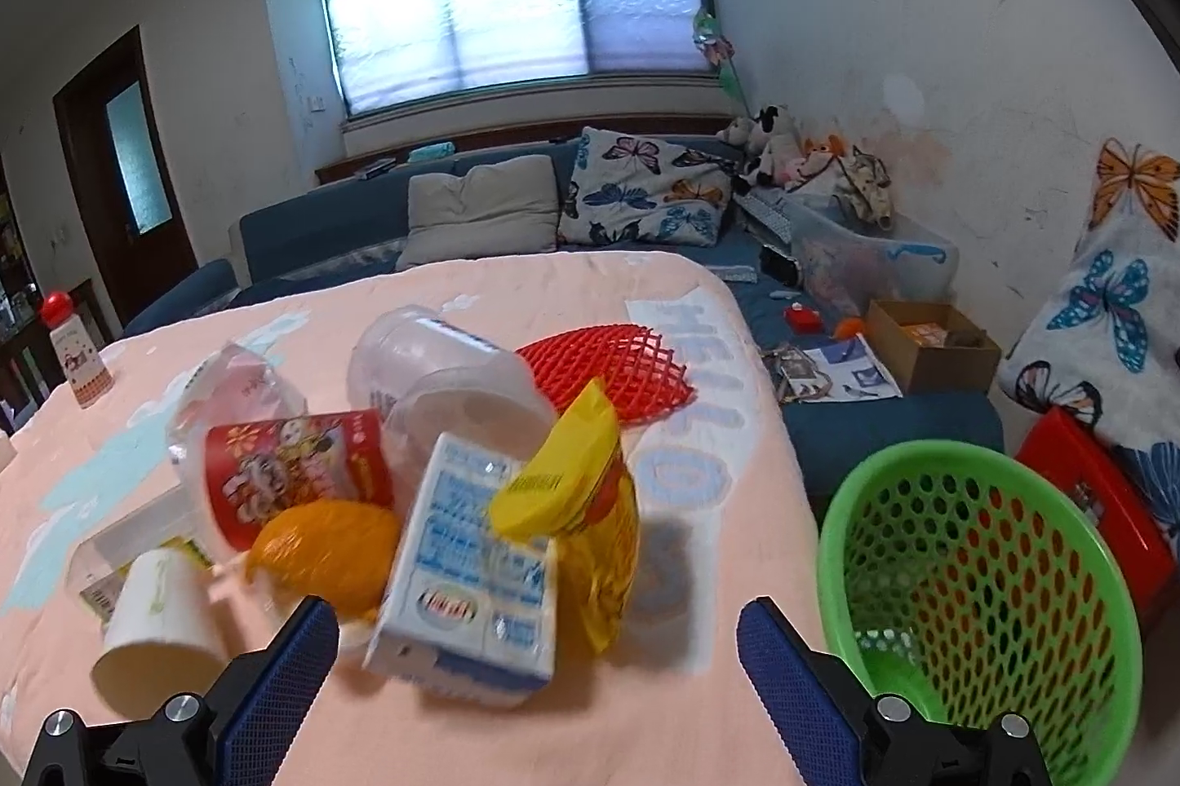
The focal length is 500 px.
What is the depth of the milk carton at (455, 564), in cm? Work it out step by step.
True size ≈ 6.3 cm
Opposite edges: (399, 548), (555, 594)
Size in pixels = √((555 - 399)² + (594 - 548)²) = 163 px
Depth = focal length · true size / size in pixels = 500 · 6.3 / 163 = 19.3 cm
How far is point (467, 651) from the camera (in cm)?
16.0
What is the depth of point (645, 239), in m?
1.57
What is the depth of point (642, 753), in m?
0.17
